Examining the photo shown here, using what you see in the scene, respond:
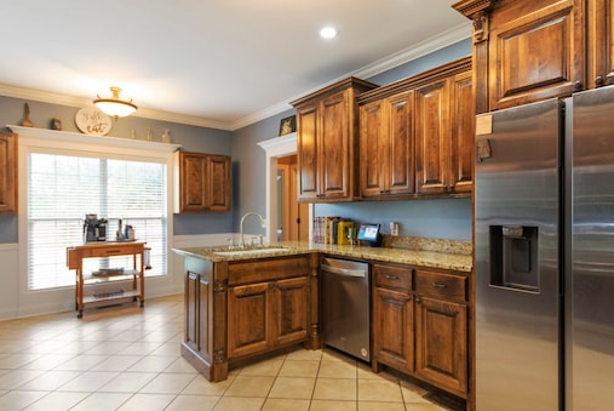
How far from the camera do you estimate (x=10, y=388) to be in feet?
8.80

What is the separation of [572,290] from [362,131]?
2.10m

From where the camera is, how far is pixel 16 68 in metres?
3.85

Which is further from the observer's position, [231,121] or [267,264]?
[231,121]

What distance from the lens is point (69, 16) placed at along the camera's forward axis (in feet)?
9.07

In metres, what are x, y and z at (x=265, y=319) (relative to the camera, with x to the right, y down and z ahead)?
(-0.33, 0.95, 2.93)

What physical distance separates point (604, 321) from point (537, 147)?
81cm

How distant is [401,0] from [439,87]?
0.67 meters

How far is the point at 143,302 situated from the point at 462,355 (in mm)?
4298

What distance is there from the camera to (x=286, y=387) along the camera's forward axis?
101 inches

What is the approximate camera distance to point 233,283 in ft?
8.99

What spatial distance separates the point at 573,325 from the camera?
147 cm

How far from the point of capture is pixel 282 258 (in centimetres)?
302

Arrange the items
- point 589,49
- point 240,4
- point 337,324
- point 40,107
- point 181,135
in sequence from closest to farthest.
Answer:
point 589,49, point 240,4, point 337,324, point 40,107, point 181,135

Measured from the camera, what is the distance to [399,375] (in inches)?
105

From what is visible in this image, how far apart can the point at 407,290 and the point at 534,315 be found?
0.94 m

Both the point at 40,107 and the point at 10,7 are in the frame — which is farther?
the point at 40,107

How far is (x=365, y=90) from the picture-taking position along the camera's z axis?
3.27 meters

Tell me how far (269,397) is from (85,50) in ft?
11.2

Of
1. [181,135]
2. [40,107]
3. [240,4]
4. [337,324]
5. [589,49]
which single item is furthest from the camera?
[181,135]

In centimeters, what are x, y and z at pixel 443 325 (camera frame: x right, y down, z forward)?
(90, 78, 222)

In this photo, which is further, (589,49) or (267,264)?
(267,264)

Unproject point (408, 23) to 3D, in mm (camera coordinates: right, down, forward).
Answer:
(820, -1453, 2712)
